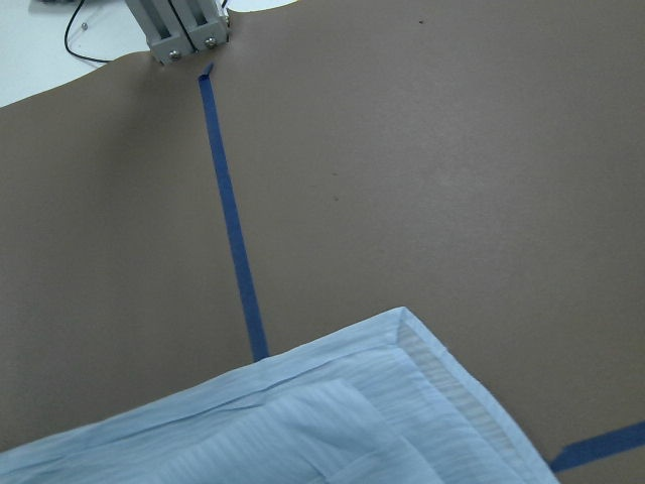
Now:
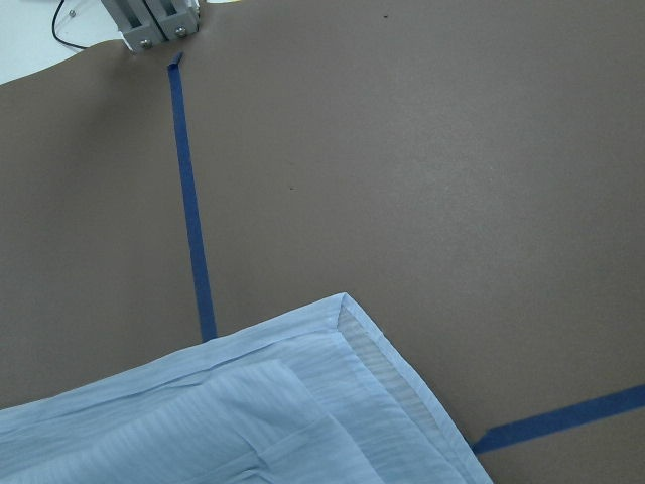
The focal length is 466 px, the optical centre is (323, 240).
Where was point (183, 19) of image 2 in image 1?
[214, 29]
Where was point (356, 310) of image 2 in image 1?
[416, 324]
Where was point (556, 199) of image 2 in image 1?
[615, 205]
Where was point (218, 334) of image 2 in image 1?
[270, 352]
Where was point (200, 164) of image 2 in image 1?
[239, 177]
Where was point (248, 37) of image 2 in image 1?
[279, 46]
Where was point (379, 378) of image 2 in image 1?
[446, 396]
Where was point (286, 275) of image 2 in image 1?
[338, 290]
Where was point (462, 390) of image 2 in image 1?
[534, 406]
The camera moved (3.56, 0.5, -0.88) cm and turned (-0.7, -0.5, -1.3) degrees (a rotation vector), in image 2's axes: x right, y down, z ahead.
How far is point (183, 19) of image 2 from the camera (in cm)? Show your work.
Match in image 1: (214, 29)
Lens distortion: small
Without the rotation = (214, 29) rotated by (0.7, 0.5, 1.3) degrees = (223, 20)
Shift in x = 223 − 183 = 40 px
Pixels from centre = 223 − 323 = -100 px
Depth = (focal length × move right − pixels from centre × move ahead) ÷ shift = (466 × 3.56 − (-100) × (-0.88)) ÷ 40 = (1658.96 − 88) ÷ 40 = 1570.96 ÷ 40 = 39.3 cm
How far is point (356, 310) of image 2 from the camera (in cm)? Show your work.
Match in image 1: (416, 324)
Lens distortion: small
Without the rotation = (416, 324) rotated by (0.7, 0.5, 1.3) degrees = (418, 320)
Shift in x = 418 − 356 = 62 px
Pixels from centre = 418 − 323 = 95 px
Depth = (focal length × move right − pixels from centre × move ahead) ÷ shift = (466 × 3.56 − 95 × (-0.88)) ÷ 62 = (1658.96 − (-83.6)) ÷ 62 = 1742.56 ÷ 62 = 28.1 cm
